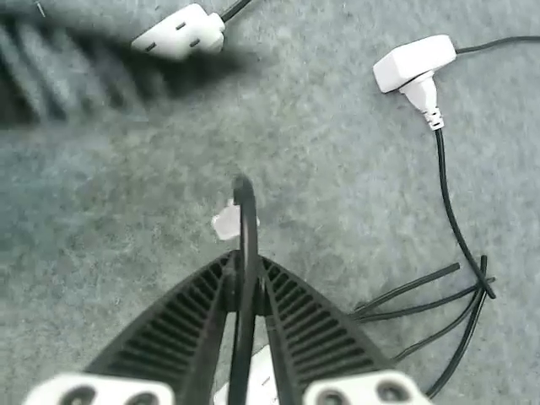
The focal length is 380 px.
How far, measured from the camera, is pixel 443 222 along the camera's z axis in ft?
0.907

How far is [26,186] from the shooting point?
212mm

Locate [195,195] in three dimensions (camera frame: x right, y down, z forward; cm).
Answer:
(-5.1, -0.5, 23.5)

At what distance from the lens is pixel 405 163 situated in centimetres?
27.1

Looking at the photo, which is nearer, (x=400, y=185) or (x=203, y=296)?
(x=203, y=296)

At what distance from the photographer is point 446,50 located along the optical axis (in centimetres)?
25.3

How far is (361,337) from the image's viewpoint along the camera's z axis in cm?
9.1

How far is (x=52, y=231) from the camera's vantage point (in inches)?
8.45

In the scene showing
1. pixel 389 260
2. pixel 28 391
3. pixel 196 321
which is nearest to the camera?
pixel 196 321

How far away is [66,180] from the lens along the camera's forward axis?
21.8 cm

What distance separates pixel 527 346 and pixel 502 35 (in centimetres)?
24.1

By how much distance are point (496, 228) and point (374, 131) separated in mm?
121

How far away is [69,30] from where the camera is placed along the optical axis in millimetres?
222

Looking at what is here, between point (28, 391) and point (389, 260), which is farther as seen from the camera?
point (389, 260)

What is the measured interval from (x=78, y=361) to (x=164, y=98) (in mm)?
160

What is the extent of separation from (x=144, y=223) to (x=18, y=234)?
0.217ft

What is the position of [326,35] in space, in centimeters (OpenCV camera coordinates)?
(3.2, -11.5, 26.1)

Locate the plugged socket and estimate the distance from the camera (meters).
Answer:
(413, 62), 0.246 meters
